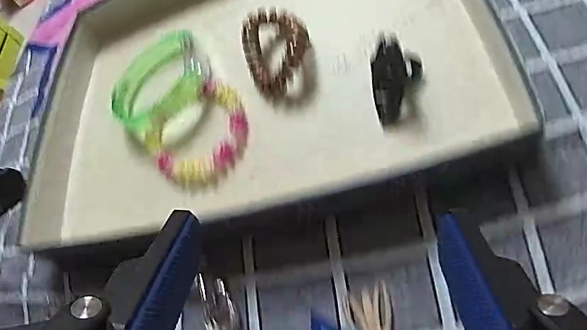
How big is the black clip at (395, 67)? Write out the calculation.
Real size ≈ 3.9 cm
Edges: (394, 38), (399, 116)
Size in the image = √((399 − 394)² + (116 − 38)²) = 78 px
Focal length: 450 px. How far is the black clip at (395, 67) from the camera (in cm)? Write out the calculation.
Depth = focal length × real size ÷ size in the image = 450 × 3.9 ÷ 78 = 22.5 cm
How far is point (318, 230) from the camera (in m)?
0.204
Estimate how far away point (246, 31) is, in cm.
26.3
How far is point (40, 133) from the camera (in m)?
0.266
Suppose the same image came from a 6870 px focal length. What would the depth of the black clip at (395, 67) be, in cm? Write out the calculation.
Depth = focal length × real size ÷ size in the image = 6870 × 3.9 ÷ 78 = 343.5 cm
